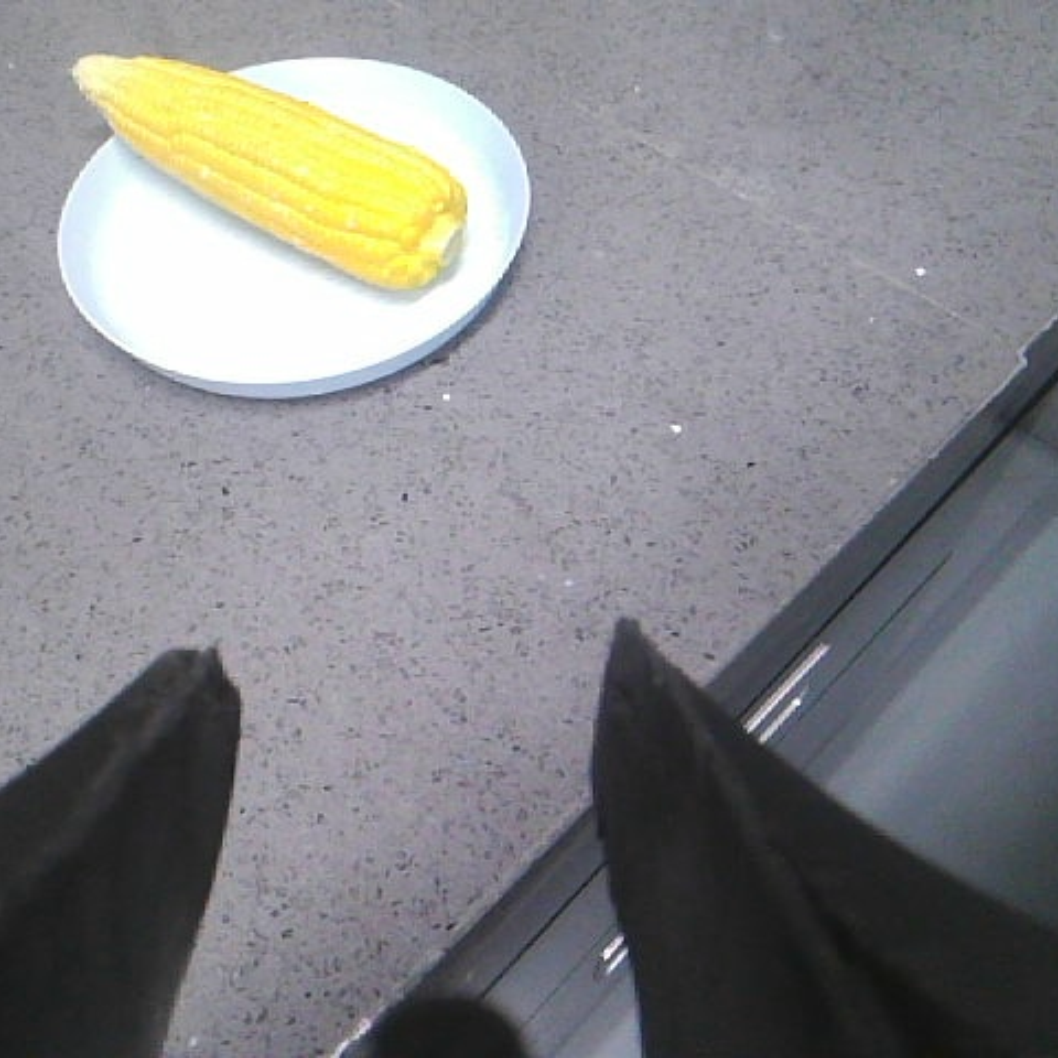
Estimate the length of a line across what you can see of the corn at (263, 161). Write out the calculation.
Real span ≈ 4.7 cm
Opposite edges: (237, 214), (294, 100)
Span in pixels = √((294 − 237)² + (214 − 100)²) = 127 px
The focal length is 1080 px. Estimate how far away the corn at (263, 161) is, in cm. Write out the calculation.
Distance from the camera = focal length × real span / span in pixels = 1080 × 4.7 / 127 = 40.0 cm
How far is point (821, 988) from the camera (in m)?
0.07
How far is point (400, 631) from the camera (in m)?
0.33
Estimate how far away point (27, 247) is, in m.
0.45
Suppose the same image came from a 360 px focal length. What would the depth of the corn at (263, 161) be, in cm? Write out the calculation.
Distance from the camera = focal length × real span / span in pixels = 360 × 4.7 / 127 = 13.3 cm
